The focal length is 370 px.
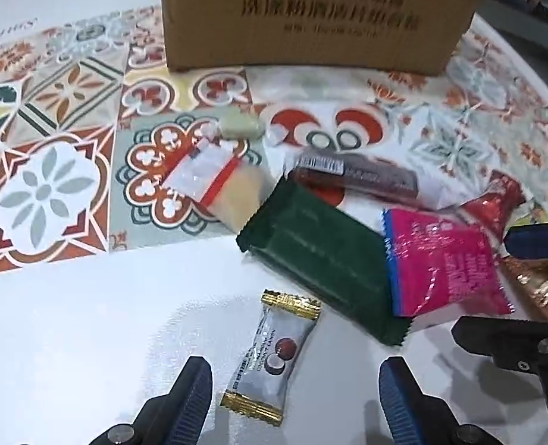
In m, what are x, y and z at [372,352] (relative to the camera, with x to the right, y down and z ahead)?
(0.046, 0.060, 0.158)

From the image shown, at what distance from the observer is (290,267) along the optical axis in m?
0.164

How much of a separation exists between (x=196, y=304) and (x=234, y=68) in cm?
18.3

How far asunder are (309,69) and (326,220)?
0.488 ft

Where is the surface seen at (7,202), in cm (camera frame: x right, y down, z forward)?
(-16.4, -1.9, 18.2)

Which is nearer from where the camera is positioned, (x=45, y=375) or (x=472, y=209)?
(x=45, y=375)

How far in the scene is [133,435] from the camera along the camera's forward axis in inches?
2.82

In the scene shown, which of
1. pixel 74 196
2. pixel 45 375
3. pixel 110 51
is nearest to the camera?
pixel 45 375

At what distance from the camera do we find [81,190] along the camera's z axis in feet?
0.624

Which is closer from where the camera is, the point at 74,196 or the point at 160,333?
the point at 160,333

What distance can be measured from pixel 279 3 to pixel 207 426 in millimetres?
248

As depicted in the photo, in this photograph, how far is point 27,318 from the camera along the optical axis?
0.148 meters

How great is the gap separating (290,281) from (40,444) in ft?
0.478

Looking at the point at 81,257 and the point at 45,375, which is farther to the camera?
the point at 81,257

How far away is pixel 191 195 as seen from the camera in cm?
16.7

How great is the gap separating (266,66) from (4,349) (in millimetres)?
254

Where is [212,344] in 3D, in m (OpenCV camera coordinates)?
(-0.028, 0.053, 0.153)

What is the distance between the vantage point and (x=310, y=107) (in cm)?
24.3

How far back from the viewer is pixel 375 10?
0.741ft

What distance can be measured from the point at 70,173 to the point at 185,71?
115 mm

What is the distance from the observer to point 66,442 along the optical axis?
4.78 inches

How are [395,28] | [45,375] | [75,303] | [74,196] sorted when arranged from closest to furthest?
1. [45,375]
2. [75,303]
3. [74,196]
4. [395,28]

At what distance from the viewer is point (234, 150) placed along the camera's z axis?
21.4 centimetres
